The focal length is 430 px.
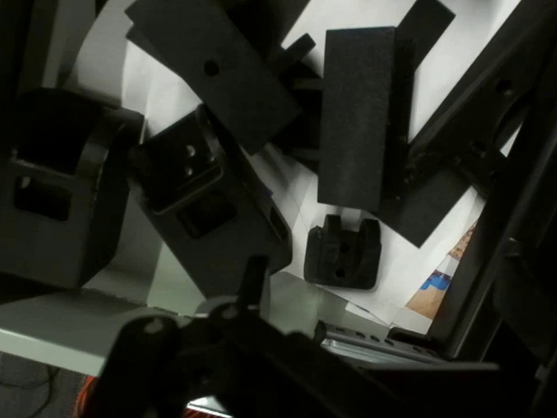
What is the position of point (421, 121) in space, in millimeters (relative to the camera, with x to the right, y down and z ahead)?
(75, -46, 219)

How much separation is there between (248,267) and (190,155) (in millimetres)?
101

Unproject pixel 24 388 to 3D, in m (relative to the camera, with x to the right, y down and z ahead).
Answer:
(-0.627, 0.445, 1.092)

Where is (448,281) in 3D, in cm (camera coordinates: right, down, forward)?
(9.6, 4.1, 23.4)

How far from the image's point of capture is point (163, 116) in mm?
224

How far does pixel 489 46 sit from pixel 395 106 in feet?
0.230

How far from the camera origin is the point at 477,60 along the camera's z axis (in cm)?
21.1

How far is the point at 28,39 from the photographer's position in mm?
221

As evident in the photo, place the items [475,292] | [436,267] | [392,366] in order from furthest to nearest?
[436,267] → [475,292] → [392,366]

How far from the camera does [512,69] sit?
20.1 cm

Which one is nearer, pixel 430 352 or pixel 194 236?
pixel 194 236

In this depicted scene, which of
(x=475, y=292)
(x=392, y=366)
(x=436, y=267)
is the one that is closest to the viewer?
(x=392, y=366)

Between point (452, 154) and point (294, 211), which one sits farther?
point (294, 211)

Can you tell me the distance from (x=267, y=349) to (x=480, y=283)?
0.153m

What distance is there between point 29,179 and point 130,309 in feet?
0.289

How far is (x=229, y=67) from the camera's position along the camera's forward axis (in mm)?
181

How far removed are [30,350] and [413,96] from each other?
21.9cm

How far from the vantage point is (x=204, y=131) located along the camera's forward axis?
0.612 feet

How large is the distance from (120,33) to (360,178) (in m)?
0.137

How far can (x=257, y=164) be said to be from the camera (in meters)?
0.227

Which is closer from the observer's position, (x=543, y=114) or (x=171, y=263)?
(x=543, y=114)

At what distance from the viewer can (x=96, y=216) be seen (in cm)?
19.9

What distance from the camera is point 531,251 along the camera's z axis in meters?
0.193
